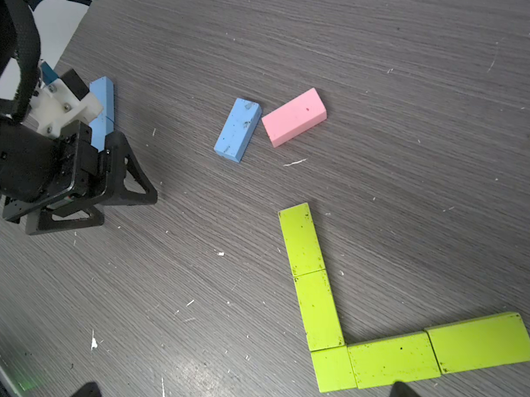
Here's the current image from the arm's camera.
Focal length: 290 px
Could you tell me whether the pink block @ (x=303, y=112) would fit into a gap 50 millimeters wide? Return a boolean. true
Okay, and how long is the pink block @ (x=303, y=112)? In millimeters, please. 60
